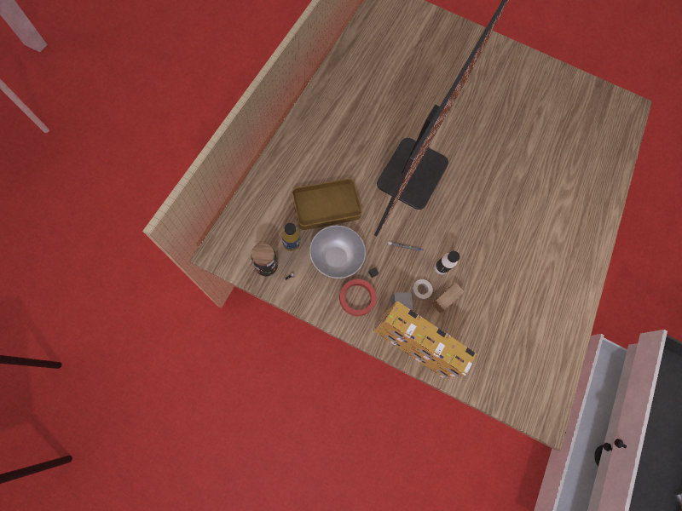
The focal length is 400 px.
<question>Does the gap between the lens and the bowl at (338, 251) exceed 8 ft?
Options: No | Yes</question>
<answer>No</answer>
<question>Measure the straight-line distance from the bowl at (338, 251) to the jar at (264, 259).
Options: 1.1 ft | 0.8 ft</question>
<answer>0.8 ft</answer>
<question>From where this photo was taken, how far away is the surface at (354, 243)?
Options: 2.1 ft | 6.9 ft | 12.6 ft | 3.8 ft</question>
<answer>3.8 ft</answer>
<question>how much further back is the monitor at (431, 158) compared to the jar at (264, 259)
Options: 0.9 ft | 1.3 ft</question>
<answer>0.9 ft</answer>
